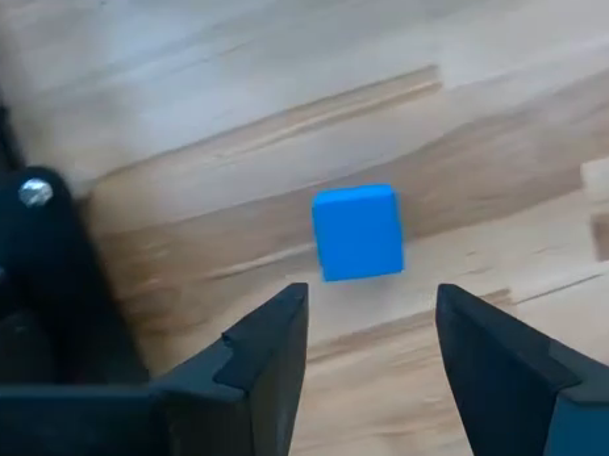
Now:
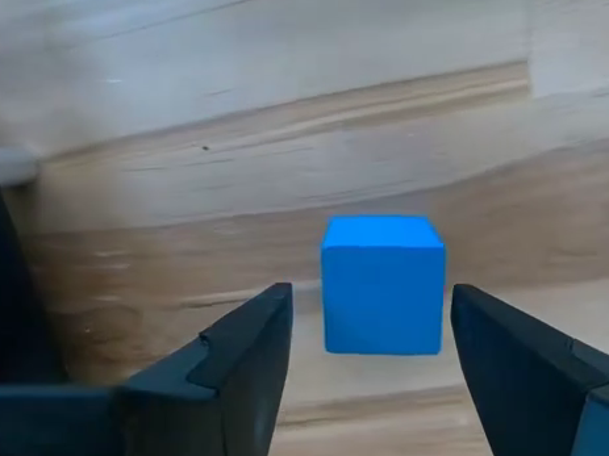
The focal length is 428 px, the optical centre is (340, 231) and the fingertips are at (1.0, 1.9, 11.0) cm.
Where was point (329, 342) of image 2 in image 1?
[326, 276]
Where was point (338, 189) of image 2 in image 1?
[319, 173]
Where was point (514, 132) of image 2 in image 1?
[436, 115]
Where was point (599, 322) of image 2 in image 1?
[518, 245]
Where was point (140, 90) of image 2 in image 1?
[166, 119]
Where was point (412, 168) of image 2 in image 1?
[369, 151]
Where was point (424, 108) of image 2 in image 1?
[371, 107]
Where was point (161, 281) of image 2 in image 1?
[192, 262]
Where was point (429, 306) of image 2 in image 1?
[391, 237]
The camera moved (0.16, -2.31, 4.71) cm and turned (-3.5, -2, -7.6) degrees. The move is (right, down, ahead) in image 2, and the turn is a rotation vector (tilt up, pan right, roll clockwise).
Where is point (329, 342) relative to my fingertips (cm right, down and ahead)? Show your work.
Match in image 1: (326, 276)
Lens distortion: small
Corrected for the turn = (326, 276) rotated by (3.5, 2, 7.6) degrees = (337, 249)
Disparity in y = 249 − 342 = -93 px
Pixels from centre = 249 − 231 = 18 px
Depth = (focal length × move down − pixels from centre × move ahead) ÷ disparity = (428 × (-2.31) − 18 × 4.71) ÷ (-93) = (-988.68 − 84.78) ÷ (-93) = -1073.46 ÷ (-93) = 11.5 cm
Right of the camera = (x − centre x) × depth ÷ focal length = (329 − 340) × 11.5 ÷ 428 = -0.3 cm
Down from the camera = (y − centre y) × depth ÷ focal length = (342 − 231) × 11.5 ÷ 428 = 3.0 cm
Offset = (right, down, depth) − fingertips = (-0.3, 3.0, 11.5) − (1.0, 1.9, 11.0) = (-1.3, 1.1, 0.5) cm
Would the fingertips close on that exact spot? maybe
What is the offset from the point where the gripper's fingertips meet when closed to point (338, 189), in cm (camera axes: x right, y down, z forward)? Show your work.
Match in image 1: (319, 173)
Lens distortion: small
Corrected for the turn = (319, 173) rotated by (3.5, 2, 7.6) degrees = (343, 145)
Disparity in y = 145 − 189 = -44 px
Pixels from centre = 145 − 231 = -86 px
Depth = (focal length × move down − pixels from centre × move ahead) ÷ disparity = (428 × (-2.31) − (-86) × 4.71) ÷ (-44) = (-988.68 − (-405.06)) ÷ (-44) = -583.62 ÷ (-44) = 13.3 cm
Right of the camera = (x − centre x) × depth ÷ focal length = (338 − 340) × 13.3 ÷ 428 = -0.1 cm
Down from the camera = (y − centre y) × depth ÷ focal length = (189 − 231) × 13.3 ÷ 428 = -1.3 cm
Offset = (right, down, depth) − fingertips = (-0.1, -1.3, 13.3) − (1.0, 1.9, 11.0) = (-1.1, -3.2, 2.3) cm
Would the fingertips close on that exact spot? no
